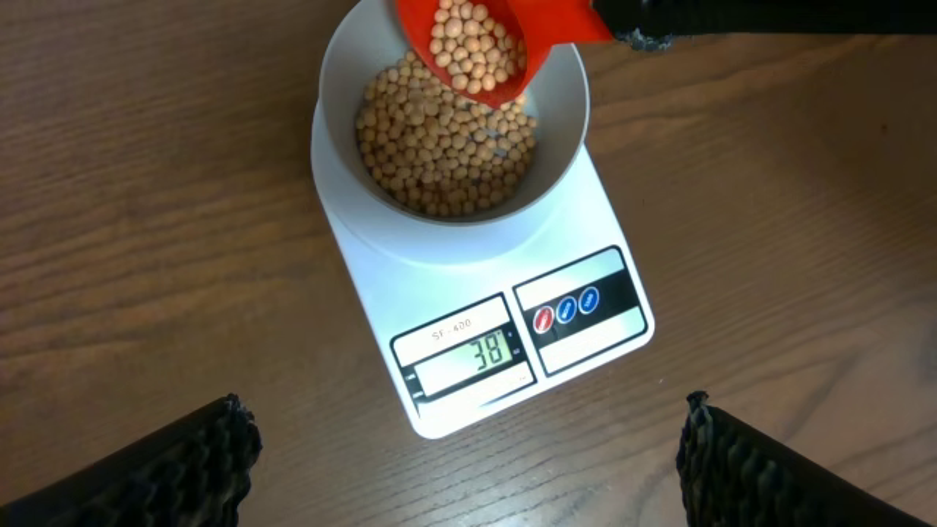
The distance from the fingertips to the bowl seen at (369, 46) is 19.5 centimeters.
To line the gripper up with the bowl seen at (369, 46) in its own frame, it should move 4.9 centimeters to the left and 6.6 centimeters up.
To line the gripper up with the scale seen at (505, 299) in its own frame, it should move 1.9 centimeters to the right and 6.2 centimeters down.
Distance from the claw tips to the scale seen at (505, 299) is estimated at 17.1 centimeters.
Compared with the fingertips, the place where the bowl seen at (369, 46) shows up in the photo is higher.
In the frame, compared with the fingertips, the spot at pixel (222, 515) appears lower.
